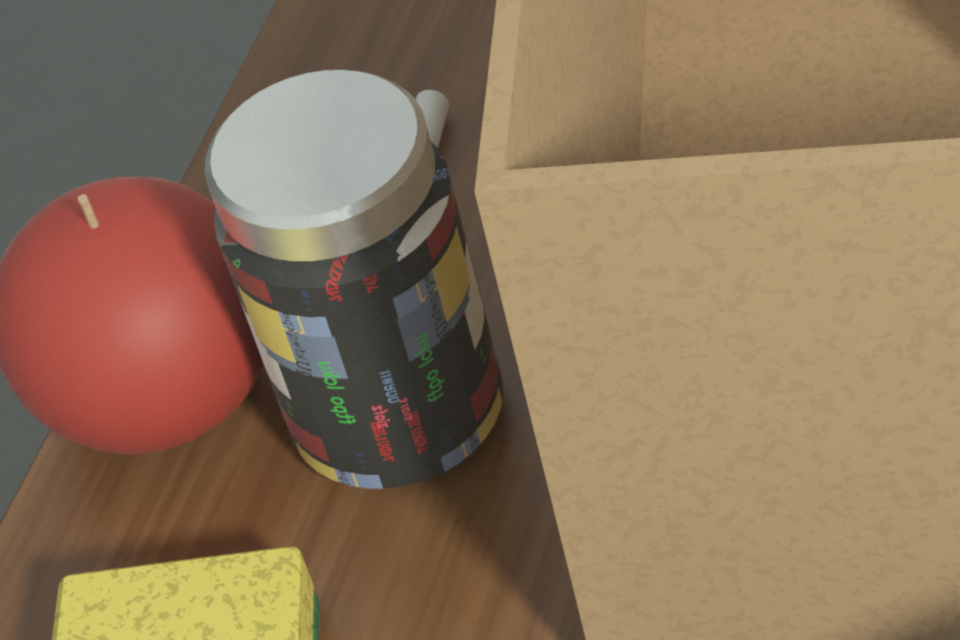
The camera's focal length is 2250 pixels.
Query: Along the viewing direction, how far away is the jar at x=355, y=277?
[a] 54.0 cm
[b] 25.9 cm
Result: [a] 54.0 cm
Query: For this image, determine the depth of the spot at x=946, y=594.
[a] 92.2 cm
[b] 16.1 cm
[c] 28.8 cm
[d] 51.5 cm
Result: [d] 51.5 cm
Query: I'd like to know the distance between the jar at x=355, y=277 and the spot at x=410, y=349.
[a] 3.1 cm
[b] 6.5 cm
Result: [a] 3.1 cm
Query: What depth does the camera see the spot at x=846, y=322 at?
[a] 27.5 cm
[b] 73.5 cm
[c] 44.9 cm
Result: [c] 44.9 cm
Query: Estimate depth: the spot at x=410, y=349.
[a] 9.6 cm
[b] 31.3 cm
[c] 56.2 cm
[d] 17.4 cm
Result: [c] 56.2 cm
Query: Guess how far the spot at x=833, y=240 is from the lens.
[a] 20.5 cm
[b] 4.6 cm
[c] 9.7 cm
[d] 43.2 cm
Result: [d] 43.2 cm
